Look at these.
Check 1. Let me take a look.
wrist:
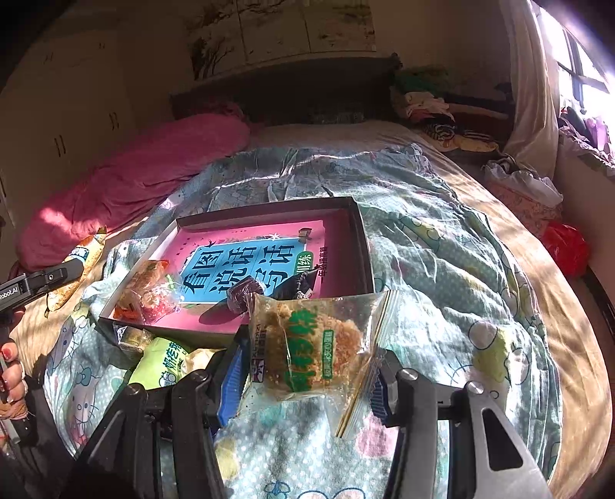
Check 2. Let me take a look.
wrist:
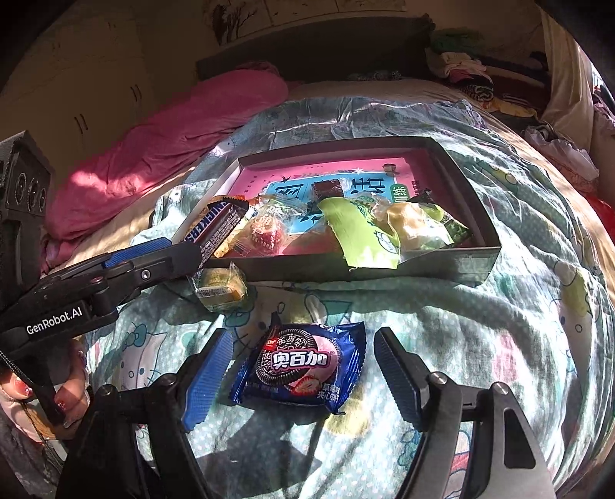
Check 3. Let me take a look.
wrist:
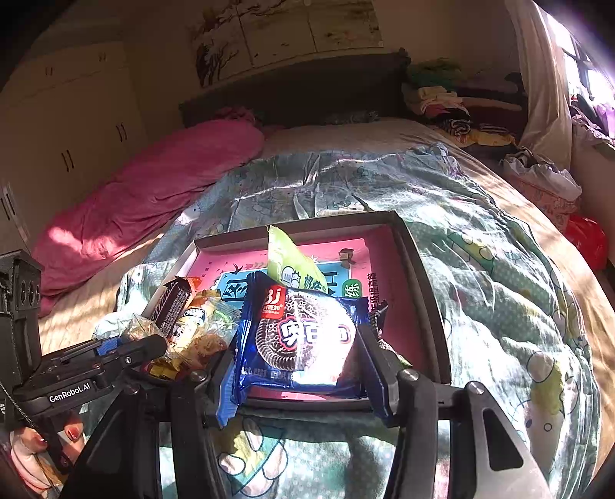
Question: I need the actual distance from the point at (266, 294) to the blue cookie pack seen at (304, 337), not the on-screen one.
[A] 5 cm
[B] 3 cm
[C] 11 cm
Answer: [B]

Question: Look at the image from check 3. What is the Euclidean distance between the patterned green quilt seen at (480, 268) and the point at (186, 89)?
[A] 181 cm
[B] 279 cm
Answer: [B]

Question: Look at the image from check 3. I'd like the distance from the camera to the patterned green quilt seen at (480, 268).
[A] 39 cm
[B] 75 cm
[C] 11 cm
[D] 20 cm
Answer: [D]

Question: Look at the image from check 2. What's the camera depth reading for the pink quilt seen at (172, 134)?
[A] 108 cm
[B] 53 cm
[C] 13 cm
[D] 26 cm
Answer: [B]

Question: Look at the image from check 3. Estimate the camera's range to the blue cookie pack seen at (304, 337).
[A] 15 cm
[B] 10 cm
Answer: [B]

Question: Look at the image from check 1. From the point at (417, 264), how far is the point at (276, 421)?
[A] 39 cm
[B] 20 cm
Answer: [B]

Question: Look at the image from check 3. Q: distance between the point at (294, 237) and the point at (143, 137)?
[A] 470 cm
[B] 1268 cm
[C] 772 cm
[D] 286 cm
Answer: [D]

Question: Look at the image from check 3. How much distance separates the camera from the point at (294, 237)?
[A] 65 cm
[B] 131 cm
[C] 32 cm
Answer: [C]

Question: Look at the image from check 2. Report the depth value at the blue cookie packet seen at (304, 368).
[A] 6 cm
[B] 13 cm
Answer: [B]

